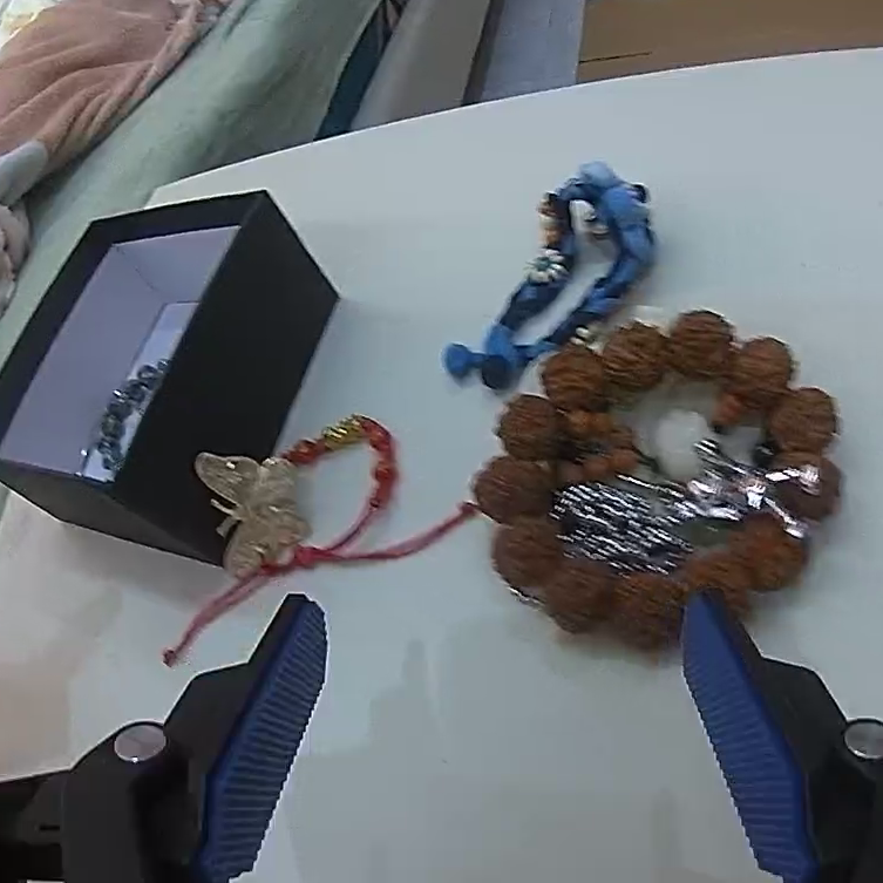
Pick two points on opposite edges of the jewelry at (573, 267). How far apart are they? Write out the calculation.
Physical size ≈ 7.8 cm
Opposite edges: (495, 389), (628, 183)
Apparent size = √((628 − 495)² + (389 − 183)²) = 245 px
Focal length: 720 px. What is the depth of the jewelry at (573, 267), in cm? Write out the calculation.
Distance from the camera = focal length × physical size ÷ apparent size = 720 × 7.8 ÷ 245 = 22.9 cm
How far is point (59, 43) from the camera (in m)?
0.49
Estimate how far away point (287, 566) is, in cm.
22.0
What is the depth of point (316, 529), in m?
0.22
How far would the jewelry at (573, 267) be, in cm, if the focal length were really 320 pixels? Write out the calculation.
Distance from the camera = focal length × physical size ÷ apparent size = 320 × 7.8 ÷ 245 = 10.2 cm
